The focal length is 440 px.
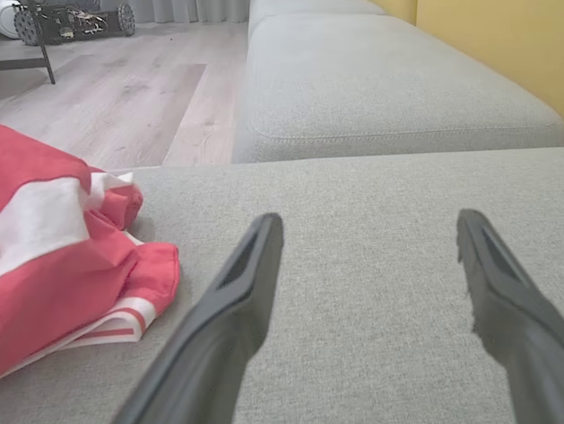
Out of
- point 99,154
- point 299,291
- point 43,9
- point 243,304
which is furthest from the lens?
point 43,9

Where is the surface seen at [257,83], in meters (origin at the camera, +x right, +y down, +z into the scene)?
(-0.045, -0.250, 0.859)

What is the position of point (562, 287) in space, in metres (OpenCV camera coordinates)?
(0.189, 0.053, 0.269)

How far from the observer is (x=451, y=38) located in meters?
1.221

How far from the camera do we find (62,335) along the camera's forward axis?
27.0 cm

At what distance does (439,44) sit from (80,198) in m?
1.078

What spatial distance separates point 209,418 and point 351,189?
0.354 metres

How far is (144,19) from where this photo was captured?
3.616m

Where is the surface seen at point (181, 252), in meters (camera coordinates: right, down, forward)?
(-0.073, 0.030, 0.352)

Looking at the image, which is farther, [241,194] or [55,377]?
[241,194]

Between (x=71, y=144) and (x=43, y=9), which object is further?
(x=43, y=9)

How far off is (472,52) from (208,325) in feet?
4.007

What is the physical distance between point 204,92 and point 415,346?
1872 millimetres

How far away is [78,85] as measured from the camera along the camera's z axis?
2.119 m

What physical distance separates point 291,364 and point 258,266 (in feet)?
0.589

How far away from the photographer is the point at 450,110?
0.666 meters

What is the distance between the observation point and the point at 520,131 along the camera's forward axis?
645 mm

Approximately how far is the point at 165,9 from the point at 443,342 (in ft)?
12.684

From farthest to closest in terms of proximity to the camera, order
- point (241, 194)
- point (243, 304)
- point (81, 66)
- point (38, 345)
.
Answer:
point (81, 66), point (241, 194), point (38, 345), point (243, 304)

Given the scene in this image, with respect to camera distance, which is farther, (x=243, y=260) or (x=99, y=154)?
(x=99, y=154)

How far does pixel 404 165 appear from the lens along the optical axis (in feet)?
1.481

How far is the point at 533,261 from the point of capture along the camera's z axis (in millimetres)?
292

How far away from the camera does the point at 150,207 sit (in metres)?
0.420
